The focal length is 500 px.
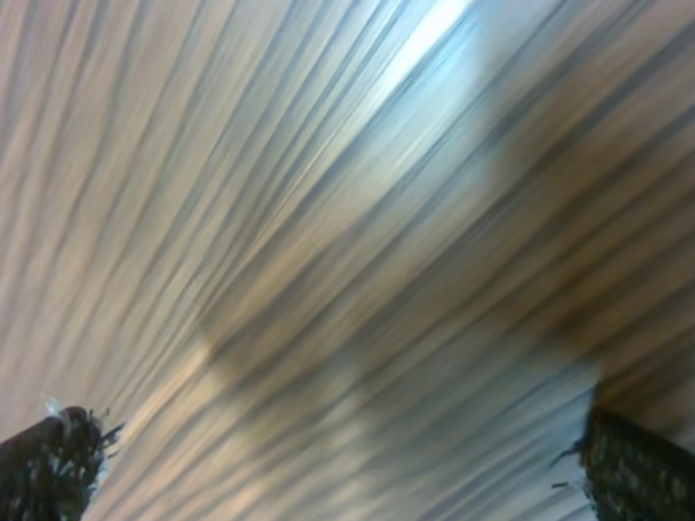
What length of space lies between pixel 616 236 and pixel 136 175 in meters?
0.105

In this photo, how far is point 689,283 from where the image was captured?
8.3cm

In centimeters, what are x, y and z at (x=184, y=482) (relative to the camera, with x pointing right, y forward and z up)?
(-5.0, 15.1, -6.8)

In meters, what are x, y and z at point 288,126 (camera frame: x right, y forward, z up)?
(-0.012, 0.101, 0.027)

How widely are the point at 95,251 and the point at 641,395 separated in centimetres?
13.3

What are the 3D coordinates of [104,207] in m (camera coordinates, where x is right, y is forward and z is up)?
(-0.063, 0.127, 0.014)

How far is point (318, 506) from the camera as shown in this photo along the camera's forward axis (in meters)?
0.133

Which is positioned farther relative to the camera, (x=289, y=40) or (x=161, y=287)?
(x=161, y=287)

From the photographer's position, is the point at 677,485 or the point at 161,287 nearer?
the point at 677,485

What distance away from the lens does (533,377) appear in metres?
0.099

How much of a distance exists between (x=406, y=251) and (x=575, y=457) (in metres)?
0.055

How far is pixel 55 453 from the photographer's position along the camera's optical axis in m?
0.081

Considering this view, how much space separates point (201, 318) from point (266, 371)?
0.85 inches

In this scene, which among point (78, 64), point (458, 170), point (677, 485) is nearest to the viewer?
point (677, 485)

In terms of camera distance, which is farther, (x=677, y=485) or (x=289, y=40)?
(x=289, y=40)

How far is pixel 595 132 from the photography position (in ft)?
0.265

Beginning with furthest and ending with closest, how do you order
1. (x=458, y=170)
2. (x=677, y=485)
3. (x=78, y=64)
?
(x=78, y=64) > (x=458, y=170) > (x=677, y=485)

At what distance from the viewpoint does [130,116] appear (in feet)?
0.375

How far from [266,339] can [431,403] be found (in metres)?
0.042

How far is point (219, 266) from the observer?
0.119 m

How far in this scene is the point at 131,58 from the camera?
4.29 inches

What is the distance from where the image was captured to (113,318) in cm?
13.9

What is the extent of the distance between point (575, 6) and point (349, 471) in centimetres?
11.1
